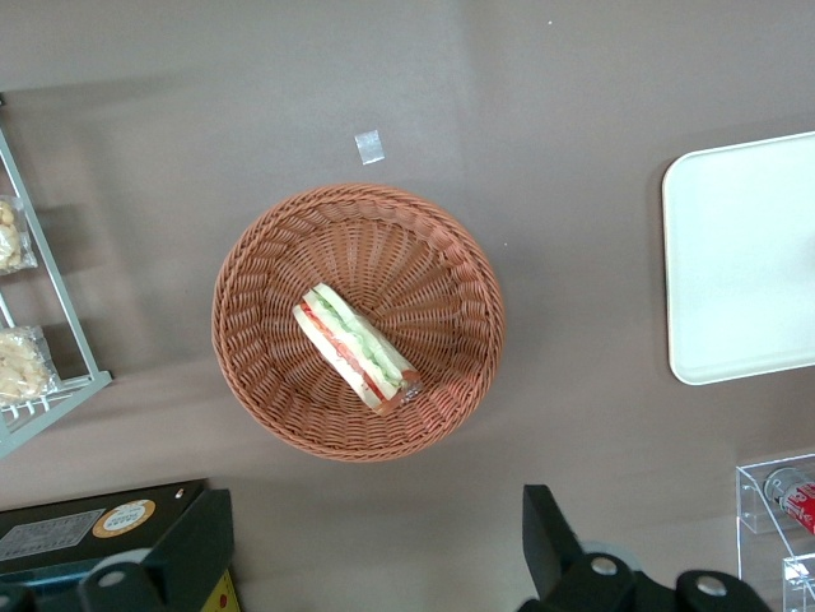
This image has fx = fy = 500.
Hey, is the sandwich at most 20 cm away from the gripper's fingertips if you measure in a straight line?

No

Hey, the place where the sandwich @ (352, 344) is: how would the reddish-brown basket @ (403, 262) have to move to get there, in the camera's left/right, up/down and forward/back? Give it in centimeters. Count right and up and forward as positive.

[-4.8, -8.5, -5.6]

